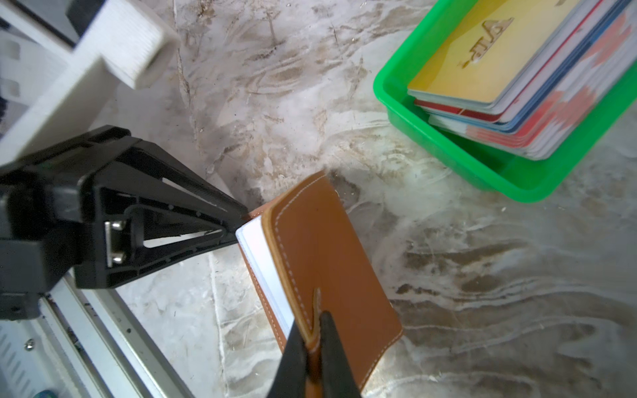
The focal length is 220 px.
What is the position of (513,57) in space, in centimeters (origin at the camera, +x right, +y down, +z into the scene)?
(9.9, -6.5, 11.0)

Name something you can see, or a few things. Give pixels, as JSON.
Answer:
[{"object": "card holder", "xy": [327, 247]}]

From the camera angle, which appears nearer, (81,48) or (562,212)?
(81,48)

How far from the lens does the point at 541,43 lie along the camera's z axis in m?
0.105

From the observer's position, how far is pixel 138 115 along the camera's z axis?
22.1 cm

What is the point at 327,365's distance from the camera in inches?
2.63

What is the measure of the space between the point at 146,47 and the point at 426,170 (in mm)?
164

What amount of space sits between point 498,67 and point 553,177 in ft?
0.184

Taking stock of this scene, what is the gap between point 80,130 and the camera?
0.123 m

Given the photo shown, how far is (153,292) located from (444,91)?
0.845 feet

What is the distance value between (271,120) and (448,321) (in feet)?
0.588

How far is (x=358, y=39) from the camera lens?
0.172 m

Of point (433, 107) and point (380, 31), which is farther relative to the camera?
point (380, 31)

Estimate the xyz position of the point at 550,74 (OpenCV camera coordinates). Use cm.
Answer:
(11.4, -5.5, 10.7)

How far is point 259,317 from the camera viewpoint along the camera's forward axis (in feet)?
0.540

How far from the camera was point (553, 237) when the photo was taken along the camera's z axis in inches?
5.00

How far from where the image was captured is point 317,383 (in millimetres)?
69

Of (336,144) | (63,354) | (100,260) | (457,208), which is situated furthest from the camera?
(63,354)
